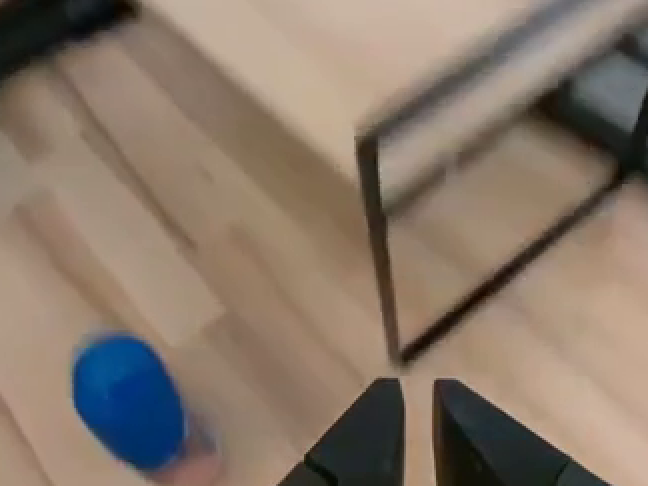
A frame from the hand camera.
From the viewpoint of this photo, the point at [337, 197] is 44 cm away.
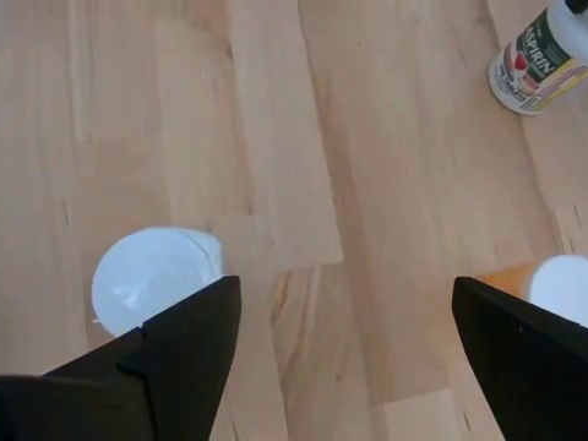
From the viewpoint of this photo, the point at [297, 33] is 26 cm away.
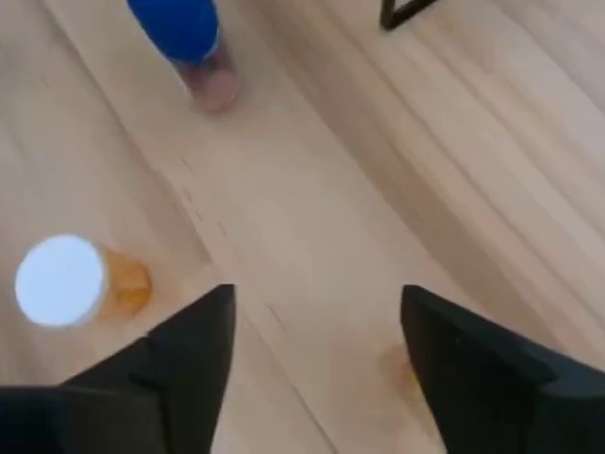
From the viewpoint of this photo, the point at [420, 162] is 26 cm away.
